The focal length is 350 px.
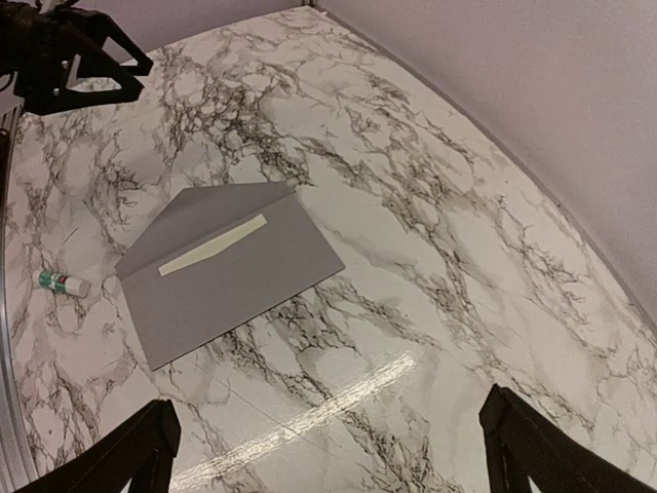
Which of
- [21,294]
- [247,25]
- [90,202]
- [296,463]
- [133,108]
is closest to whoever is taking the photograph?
[296,463]

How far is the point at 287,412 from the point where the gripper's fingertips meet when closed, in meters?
0.217

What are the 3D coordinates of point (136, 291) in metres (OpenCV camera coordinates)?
(-0.195, 0.049, 0.340)

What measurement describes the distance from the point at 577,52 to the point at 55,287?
67.3 cm

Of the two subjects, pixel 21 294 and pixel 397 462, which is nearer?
pixel 397 462

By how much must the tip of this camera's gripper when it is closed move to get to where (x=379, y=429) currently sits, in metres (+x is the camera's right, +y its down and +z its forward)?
(0.051, 0.110, 0.185)

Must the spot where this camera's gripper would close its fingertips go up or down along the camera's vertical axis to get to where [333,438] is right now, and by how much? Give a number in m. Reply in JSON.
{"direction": "down", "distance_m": 0.115}

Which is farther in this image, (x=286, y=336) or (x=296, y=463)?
(x=286, y=336)

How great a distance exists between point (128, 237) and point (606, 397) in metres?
0.581

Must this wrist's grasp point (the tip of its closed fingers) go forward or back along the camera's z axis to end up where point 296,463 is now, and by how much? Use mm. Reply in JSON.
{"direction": "forward", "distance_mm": 169}

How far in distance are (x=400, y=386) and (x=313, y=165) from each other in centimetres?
27.5

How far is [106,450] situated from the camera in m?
0.062

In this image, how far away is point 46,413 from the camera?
26.3 cm

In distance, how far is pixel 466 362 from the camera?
0.311m

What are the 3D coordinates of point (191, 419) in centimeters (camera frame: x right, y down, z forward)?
(-11.5, 15.7, 27.8)

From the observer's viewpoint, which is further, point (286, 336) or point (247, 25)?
point (247, 25)

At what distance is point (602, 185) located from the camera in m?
0.359

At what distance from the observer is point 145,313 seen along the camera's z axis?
32.8cm

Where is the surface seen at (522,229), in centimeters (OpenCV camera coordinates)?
(25.1, -1.9, 39.2)

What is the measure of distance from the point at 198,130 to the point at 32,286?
311mm

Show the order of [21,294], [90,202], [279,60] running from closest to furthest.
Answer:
[21,294], [90,202], [279,60]

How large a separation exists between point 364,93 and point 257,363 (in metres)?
0.421

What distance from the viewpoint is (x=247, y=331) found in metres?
0.324

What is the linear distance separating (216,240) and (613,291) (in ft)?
1.633

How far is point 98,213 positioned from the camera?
0.394 meters

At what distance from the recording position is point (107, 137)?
1.538 feet

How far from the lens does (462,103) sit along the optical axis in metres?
0.521
